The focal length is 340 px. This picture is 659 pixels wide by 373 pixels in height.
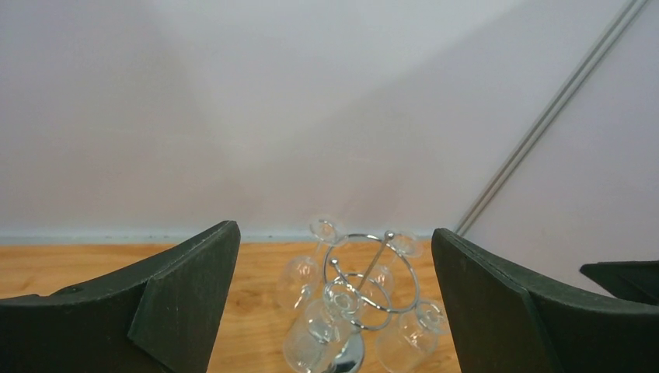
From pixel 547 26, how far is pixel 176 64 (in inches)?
29.06

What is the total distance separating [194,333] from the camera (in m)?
0.105

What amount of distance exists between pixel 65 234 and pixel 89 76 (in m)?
0.322

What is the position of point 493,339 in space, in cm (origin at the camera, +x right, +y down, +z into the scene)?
(4.3, 4.1, 9.0)

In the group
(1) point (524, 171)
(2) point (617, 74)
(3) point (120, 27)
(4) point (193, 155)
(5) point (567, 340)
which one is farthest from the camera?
(1) point (524, 171)

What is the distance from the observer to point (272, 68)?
56.4cm

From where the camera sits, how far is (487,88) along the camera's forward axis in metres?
0.762

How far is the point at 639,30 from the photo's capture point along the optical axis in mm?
718

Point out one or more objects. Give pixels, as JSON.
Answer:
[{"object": "rack", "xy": [348, 360]}]

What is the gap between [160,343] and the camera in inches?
3.32

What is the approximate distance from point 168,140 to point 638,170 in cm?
94.7

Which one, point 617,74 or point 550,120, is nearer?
point 617,74

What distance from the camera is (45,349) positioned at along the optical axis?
0.054m

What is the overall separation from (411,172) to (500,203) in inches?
13.07

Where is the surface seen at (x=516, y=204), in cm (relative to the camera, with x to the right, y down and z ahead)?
(51.1, 4.2, 94.2)

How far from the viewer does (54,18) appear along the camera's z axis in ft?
1.399

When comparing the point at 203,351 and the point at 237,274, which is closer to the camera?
the point at 203,351

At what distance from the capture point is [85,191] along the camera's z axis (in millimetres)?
589
